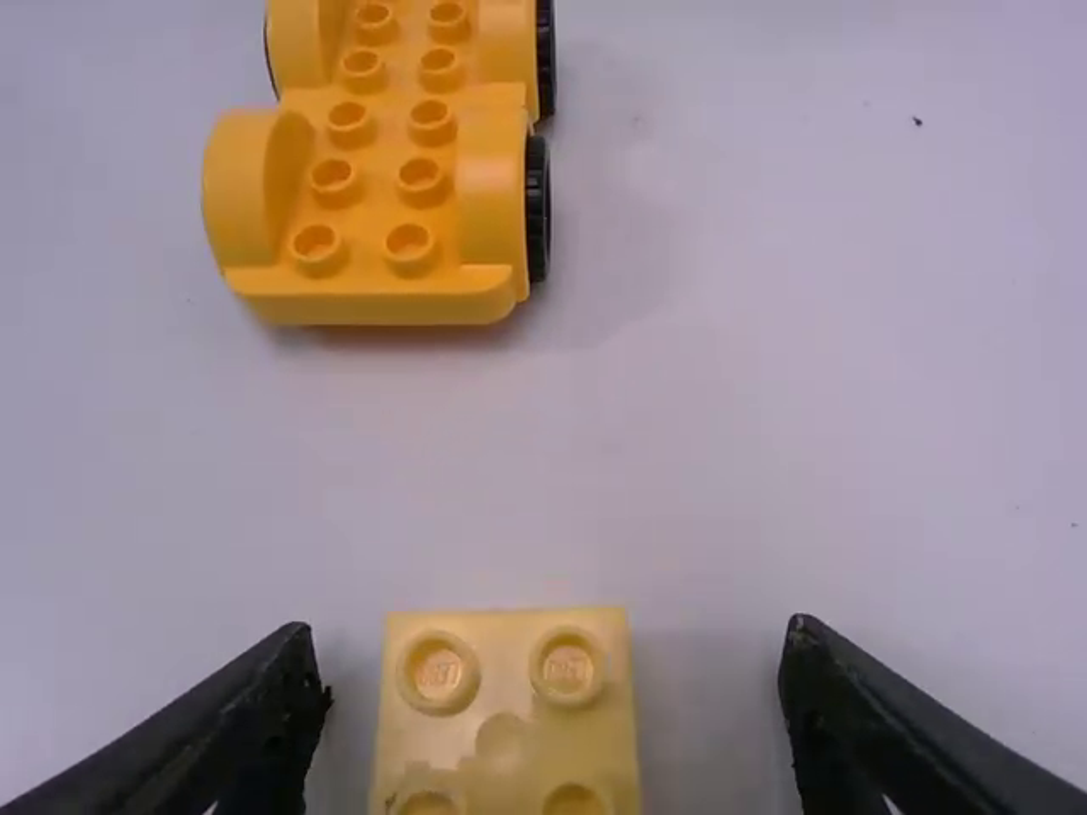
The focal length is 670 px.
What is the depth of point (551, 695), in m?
0.078
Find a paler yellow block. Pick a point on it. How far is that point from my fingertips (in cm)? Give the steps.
Where the fingertips would meet: at (550, 659), depth ~ 9.5 cm
Paler yellow block: at (506, 705), depth ~ 7.9 cm
Forward = object depth - fingertip depth = 7.9 - 9.5 = -1.6 cm
Right of the fingertips ~ -0.5 cm
Down from the fingertips ~ 0.0 cm
Distance = sqrt(forward**2 + right**2 + down**2) = sqrt((-1.6)**2 + (-0.5)**2 + 0.0**2) = 1.7 cm
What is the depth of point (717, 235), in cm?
13.8
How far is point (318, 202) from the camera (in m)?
0.118
